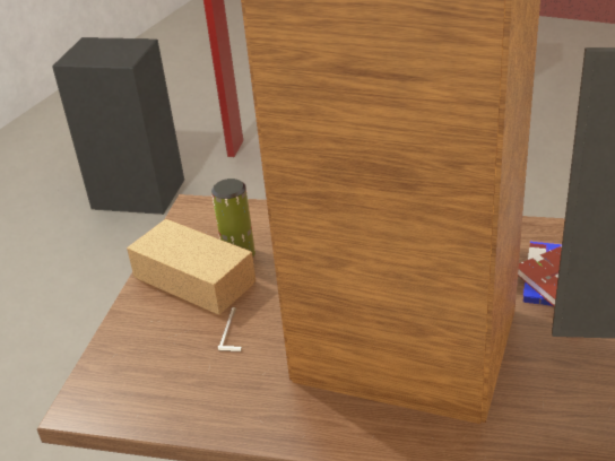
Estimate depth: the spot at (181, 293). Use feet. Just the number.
4.3
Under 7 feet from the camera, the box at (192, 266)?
Yes.
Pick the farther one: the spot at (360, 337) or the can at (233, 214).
can at (233, 214)
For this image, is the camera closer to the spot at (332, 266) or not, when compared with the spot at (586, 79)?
No.
